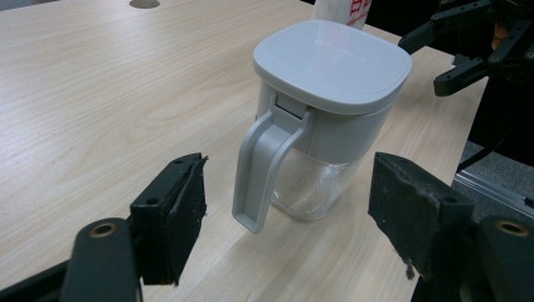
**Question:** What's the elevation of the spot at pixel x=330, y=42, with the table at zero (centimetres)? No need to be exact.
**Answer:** 11 cm

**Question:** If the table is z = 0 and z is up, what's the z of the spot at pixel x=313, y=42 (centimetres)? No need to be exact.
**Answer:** 11 cm

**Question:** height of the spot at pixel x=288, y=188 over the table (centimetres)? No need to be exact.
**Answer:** 3 cm

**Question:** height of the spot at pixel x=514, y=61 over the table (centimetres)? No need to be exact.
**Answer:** 9 cm

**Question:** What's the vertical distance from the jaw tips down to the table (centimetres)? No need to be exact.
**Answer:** 10 cm

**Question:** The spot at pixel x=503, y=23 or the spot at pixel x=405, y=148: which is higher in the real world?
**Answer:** the spot at pixel x=503, y=23

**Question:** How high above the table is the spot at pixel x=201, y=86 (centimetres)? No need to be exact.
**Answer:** 0 cm

